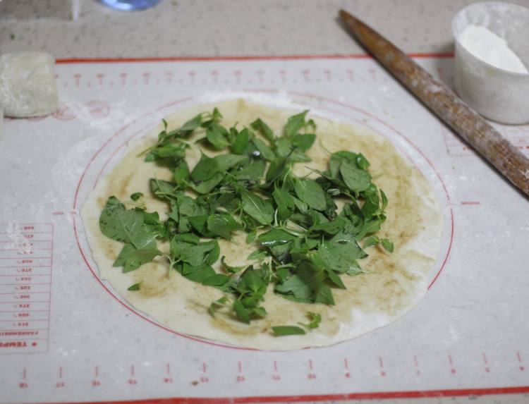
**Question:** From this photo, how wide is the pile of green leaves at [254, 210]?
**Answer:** Approx. 22.9 centimeters

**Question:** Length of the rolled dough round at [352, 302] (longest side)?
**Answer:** Approx. 28.8 centimeters

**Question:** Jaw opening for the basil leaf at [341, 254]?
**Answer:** Approx. 3.1 centimeters

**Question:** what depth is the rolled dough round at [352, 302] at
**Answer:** Approx. 76.3 centimeters

